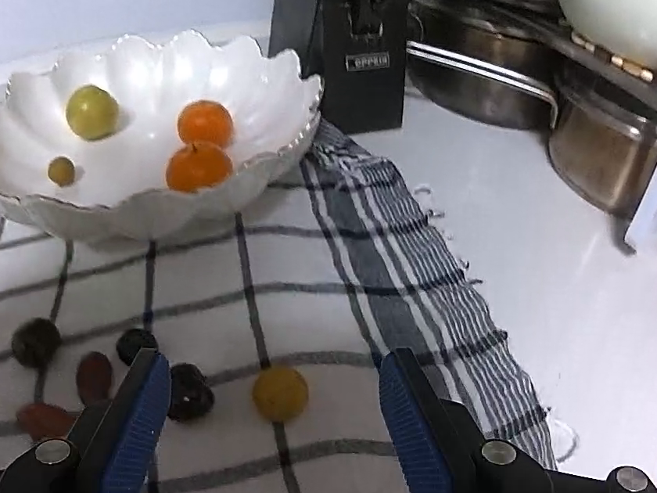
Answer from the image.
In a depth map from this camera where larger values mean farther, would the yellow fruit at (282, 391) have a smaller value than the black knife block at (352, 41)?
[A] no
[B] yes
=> B
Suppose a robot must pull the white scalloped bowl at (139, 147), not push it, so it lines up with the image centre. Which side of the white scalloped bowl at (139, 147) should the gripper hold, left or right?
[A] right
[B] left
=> A
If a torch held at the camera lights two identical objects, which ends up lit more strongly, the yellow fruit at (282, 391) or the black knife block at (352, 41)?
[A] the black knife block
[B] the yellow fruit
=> B
